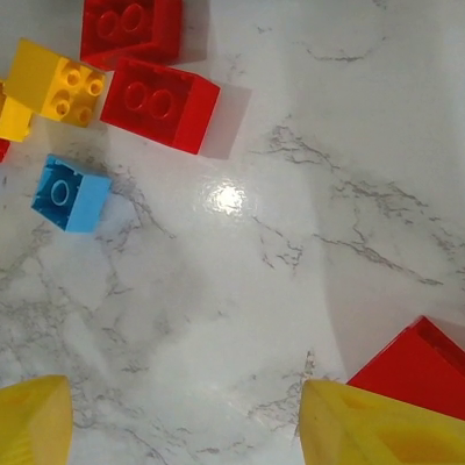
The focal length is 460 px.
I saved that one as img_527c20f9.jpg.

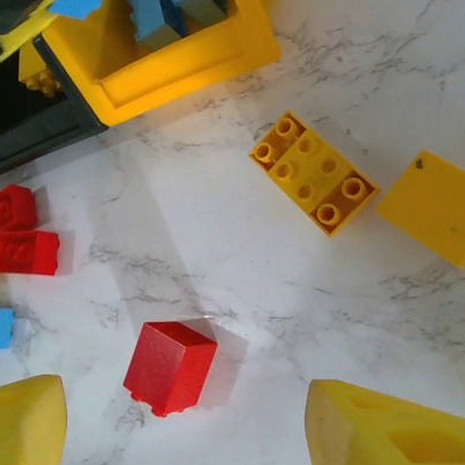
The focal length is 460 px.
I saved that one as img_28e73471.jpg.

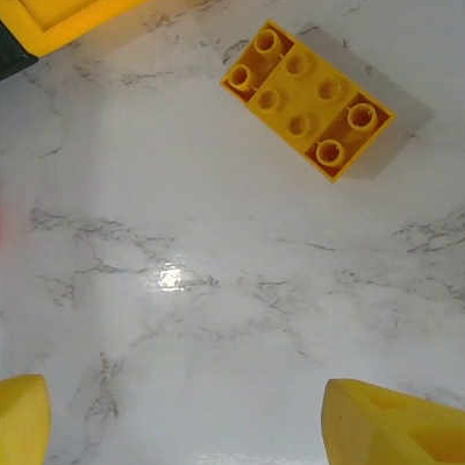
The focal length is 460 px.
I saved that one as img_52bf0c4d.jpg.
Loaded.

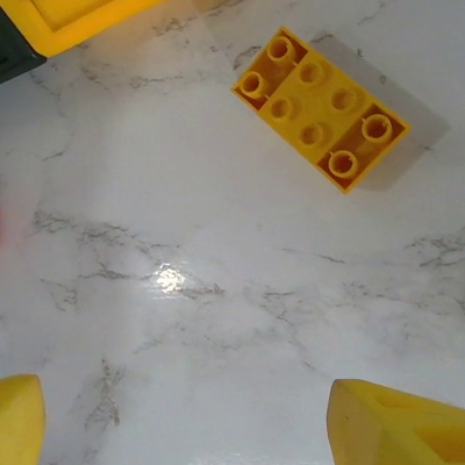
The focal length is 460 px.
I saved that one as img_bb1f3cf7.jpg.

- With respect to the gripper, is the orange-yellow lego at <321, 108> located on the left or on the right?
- right
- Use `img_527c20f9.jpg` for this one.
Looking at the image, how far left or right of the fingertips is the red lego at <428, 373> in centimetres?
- right: 6.9 cm
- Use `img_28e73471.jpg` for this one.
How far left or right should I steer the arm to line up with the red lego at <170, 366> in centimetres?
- left: 0.9 cm
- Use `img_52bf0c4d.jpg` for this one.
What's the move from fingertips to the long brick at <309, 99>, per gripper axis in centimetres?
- right: 4.5 cm; up: 4.3 cm; forward: 10.5 cm
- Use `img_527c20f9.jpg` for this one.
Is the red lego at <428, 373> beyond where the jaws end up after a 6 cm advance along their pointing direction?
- no
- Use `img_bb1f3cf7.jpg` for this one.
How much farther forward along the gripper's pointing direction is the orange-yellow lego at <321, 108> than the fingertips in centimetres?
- roughly 10.1 cm
